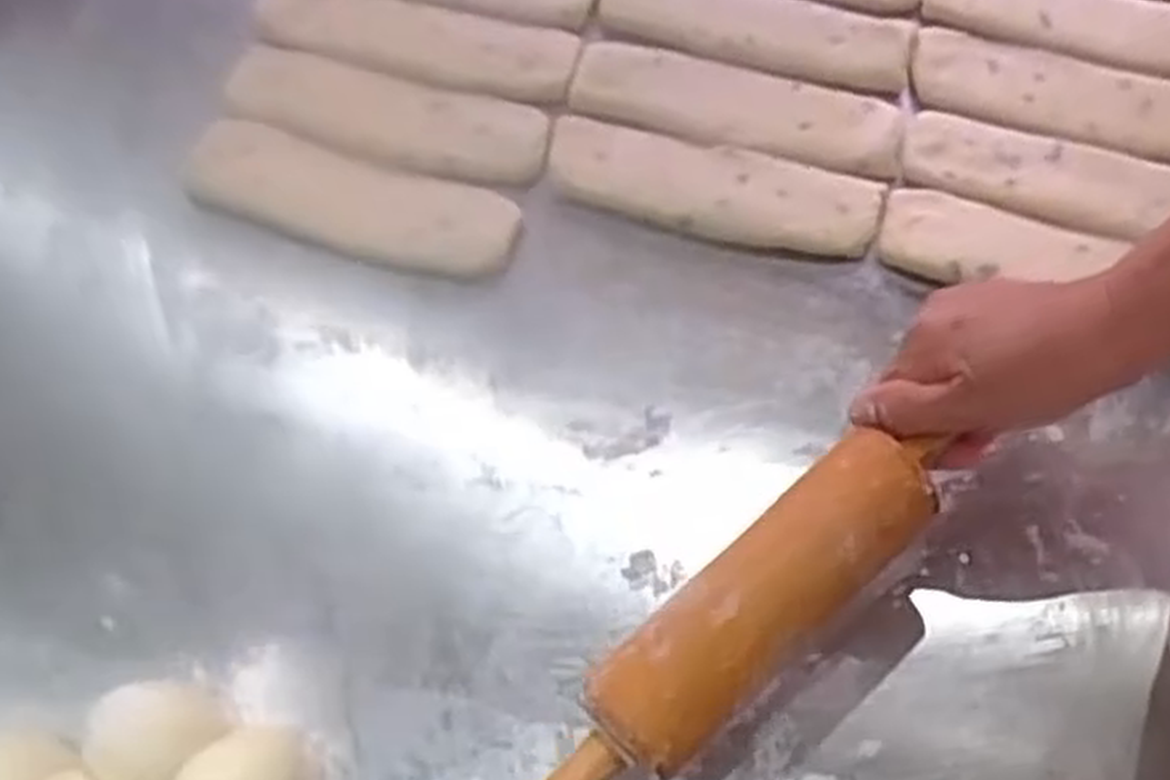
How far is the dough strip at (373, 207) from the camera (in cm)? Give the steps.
Edge pixels: (189, 156), (513, 251)
True size ≈ 18.4 cm
Apparent size = √((513 - 189)² + (251 - 156)²) = 338 px
Focal length ≈ 1160 px
Distance from the camera = focal length × true size / apparent size = 1160 × 18.4 / 338 = 63.1 cm
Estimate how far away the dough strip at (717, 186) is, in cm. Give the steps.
Edge pixels: (547, 157), (878, 226)
True size ≈ 18.4 cm
Apparent size = √((878 - 547)² + (226 - 157)²) = 338 px
Distance from the camera = focal length × true size / apparent size = 1160 × 18.4 / 338 = 63.1 cm
